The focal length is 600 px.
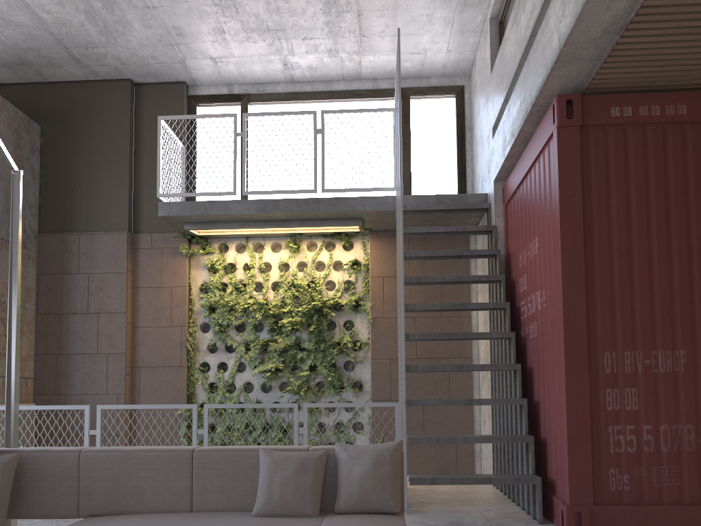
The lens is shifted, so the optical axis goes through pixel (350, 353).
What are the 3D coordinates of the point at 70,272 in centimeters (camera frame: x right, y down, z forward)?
(-349, -101, 750)

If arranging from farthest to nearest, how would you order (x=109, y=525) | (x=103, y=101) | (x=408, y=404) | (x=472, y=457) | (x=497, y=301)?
(x=103, y=101) > (x=472, y=457) > (x=497, y=301) > (x=408, y=404) > (x=109, y=525)

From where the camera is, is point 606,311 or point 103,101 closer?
point 606,311

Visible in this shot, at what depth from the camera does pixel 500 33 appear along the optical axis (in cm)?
615

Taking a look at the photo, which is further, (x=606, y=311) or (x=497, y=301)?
(x=497, y=301)

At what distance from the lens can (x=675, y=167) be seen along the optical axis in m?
4.23

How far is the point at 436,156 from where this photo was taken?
7.63m

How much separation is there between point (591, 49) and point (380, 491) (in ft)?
10.1

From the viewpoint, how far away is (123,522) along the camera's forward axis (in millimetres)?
2941

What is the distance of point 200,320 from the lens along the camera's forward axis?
25.0ft

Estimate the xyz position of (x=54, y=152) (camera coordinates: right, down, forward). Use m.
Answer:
(-3.77, -2.56, 7.64)

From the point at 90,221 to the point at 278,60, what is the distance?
3.08 m

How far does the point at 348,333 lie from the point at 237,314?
142 cm

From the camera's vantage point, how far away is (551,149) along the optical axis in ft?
14.7

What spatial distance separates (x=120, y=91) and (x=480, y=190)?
15.5 feet

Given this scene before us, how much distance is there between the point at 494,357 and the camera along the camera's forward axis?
6218 millimetres

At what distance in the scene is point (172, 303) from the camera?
753 cm

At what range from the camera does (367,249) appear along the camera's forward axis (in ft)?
24.9

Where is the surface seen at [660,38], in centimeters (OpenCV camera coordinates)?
(192, -195, 371)

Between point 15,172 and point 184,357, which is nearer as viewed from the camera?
point 15,172

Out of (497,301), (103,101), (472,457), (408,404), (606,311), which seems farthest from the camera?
(103,101)

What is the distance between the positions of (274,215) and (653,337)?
4165 mm

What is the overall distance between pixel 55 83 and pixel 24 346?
341 cm
